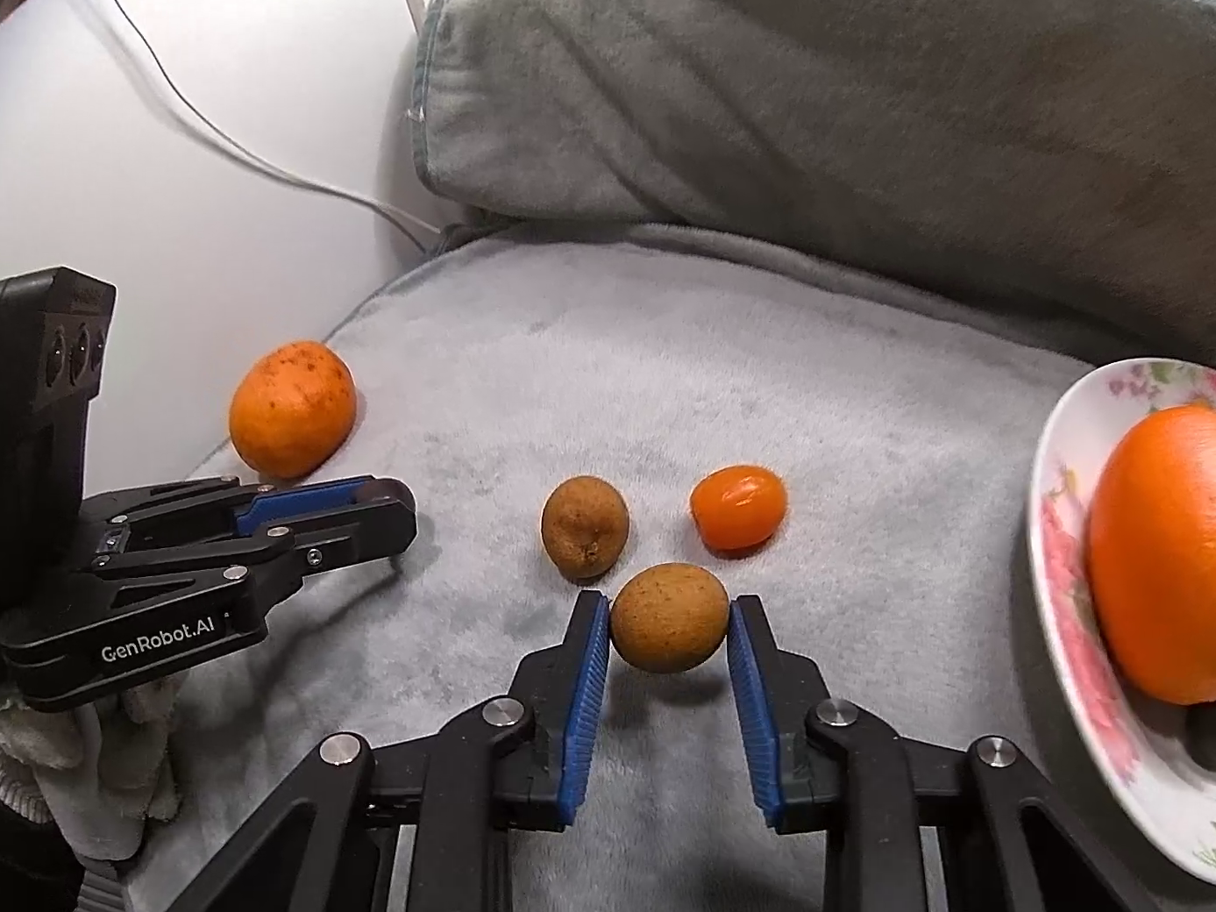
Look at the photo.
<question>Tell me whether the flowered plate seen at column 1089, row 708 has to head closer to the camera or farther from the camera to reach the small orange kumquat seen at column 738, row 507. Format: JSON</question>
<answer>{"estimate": "farther"}</answer>
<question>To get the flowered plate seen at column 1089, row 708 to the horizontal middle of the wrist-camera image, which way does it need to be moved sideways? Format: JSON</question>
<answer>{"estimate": "left"}</answer>
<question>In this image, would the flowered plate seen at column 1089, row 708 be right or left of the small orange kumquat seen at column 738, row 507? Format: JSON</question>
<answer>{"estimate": "right"}</answer>
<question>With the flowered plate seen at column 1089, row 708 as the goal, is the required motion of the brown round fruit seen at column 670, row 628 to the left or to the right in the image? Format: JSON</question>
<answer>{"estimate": "right"}</answer>
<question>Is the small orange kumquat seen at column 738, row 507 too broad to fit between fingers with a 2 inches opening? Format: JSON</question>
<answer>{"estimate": false}</answer>
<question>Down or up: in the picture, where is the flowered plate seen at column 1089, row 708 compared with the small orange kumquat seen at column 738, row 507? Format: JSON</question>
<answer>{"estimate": "down"}</answer>
